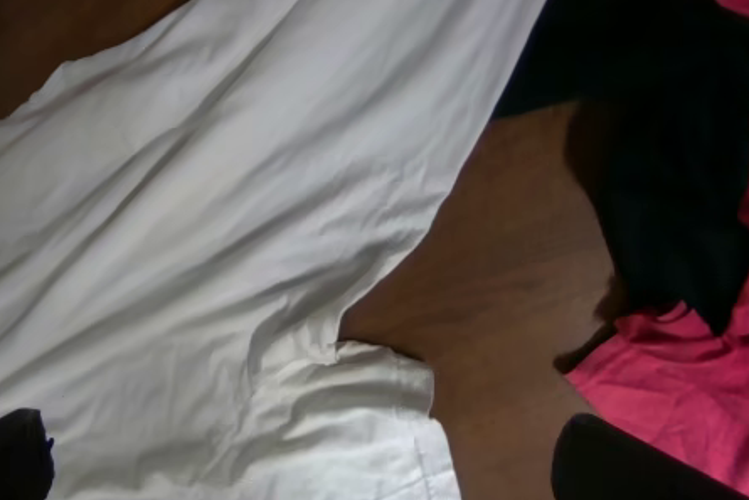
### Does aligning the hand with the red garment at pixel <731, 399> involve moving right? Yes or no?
Yes

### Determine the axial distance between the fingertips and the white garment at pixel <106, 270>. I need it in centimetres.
29.9 centimetres forward.

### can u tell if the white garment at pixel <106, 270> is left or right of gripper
Left, no doubt.

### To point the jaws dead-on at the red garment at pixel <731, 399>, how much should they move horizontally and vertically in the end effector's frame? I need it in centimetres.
You'd move 24.2 centimetres right and 13.8 centimetres down.

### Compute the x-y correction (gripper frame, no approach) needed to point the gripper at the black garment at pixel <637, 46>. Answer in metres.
Move 0.183 metres right and 0.045 metres up.

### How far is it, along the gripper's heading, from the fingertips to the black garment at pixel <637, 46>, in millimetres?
245 millimetres in the pointing direction.

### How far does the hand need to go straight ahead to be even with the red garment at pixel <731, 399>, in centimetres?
Looks like 17.1 centimetres.

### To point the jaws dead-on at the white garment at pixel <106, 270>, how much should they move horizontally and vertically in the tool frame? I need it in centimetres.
Go 15.2 centimetres left and 12.4 centimetres down.

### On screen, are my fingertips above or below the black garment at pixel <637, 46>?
In the photo, the fingertips are below the black garment at pixel <637, 46>.

